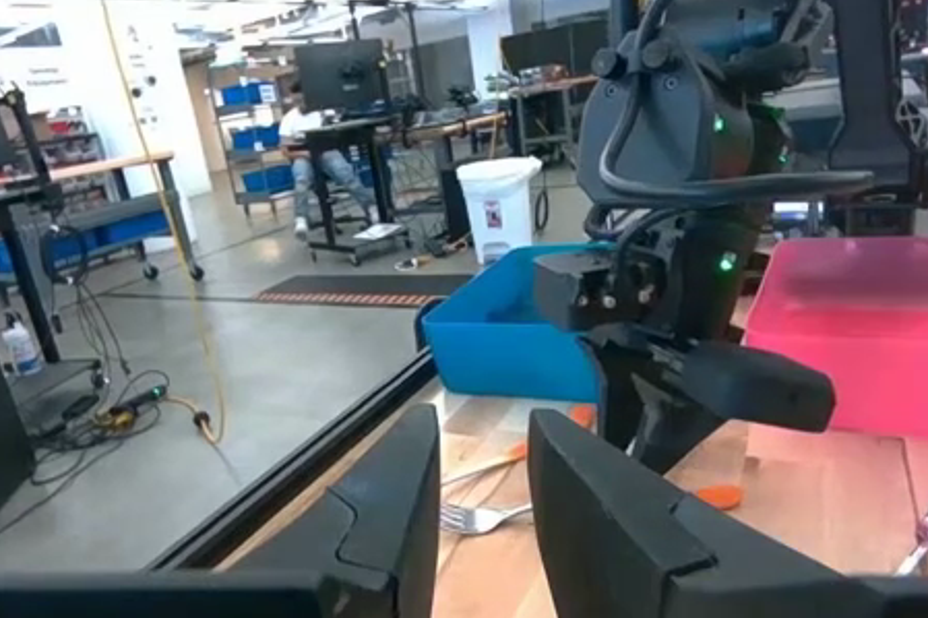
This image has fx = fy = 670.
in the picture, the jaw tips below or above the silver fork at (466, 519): Above.
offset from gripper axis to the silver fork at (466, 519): 0.6 inches to the right and 7.9 inches down.
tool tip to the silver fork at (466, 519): 12.6 inches.
